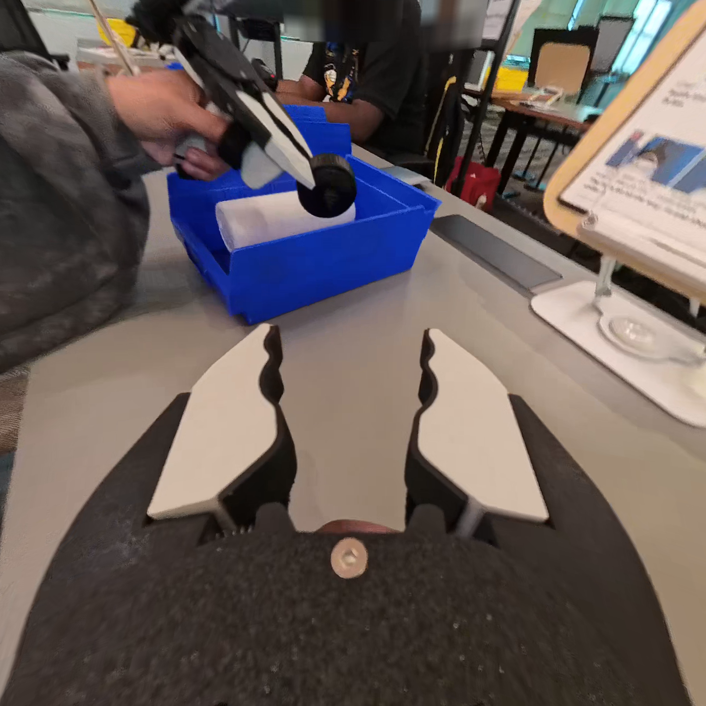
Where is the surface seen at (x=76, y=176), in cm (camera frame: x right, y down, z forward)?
(-24.0, -15.3, 25.7)

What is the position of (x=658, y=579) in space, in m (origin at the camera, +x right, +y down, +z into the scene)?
(0.218, 0.162, 0.211)

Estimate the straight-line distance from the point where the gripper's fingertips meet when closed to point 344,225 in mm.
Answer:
213

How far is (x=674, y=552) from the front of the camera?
22.4 centimetres

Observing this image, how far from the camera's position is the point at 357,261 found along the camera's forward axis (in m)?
0.37

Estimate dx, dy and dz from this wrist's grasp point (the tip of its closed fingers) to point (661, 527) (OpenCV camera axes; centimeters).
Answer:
(24.6, 14.9, 9.3)

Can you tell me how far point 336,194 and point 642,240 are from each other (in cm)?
29.9

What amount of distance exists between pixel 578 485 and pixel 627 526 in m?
0.26

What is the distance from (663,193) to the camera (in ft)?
0.92

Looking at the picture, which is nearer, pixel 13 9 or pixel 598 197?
pixel 598 197

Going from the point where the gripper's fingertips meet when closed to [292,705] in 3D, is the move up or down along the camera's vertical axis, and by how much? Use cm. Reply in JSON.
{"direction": "down", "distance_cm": 5.3}

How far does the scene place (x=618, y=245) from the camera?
0.954 feet

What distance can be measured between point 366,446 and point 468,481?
7.87 inches

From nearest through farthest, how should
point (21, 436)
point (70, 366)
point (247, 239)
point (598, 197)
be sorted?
1. point (21, 436)
2. point (70, 366)
3. point (598, 197)
4. point (247, 239)

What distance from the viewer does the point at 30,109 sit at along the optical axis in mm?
228

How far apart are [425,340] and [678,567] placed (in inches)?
11.19

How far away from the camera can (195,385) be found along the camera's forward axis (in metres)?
0.09

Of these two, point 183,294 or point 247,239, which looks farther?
point 247,239

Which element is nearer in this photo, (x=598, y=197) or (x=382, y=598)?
(x=382, y=598)

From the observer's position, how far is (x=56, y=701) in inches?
1.43

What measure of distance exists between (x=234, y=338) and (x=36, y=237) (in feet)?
0.60

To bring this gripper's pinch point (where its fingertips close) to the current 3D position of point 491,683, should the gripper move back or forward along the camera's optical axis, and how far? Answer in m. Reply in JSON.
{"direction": "back", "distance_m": 0.105}

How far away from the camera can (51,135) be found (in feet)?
0.78

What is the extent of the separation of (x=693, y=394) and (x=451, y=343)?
0.41m

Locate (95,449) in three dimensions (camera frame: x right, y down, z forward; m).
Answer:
(-0.203, 0.076, 0.233)

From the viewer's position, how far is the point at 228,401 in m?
0.09

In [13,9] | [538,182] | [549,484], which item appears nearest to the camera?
[549,484]
